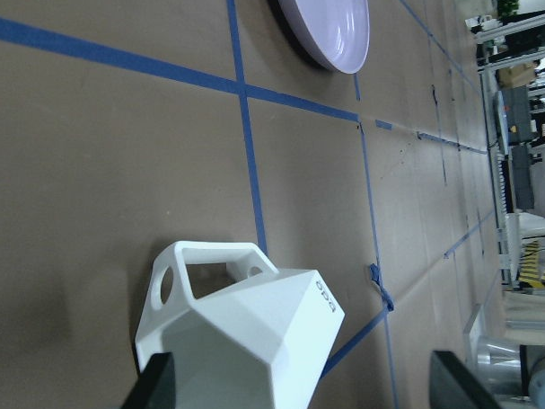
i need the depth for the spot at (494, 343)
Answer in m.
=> 0.981 m
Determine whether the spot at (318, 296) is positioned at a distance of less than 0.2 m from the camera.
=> nope
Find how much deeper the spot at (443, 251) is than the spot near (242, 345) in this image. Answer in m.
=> 0.652 m
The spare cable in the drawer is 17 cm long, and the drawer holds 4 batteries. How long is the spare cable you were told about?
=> 17 cm long
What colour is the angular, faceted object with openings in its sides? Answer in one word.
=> White
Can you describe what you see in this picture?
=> A white faceted container-like object and a pale lavender dish sit on a brown surface marked with blue tape lines, with cluttered equipment in the background.
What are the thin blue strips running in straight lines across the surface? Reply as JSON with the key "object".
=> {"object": "tape"}
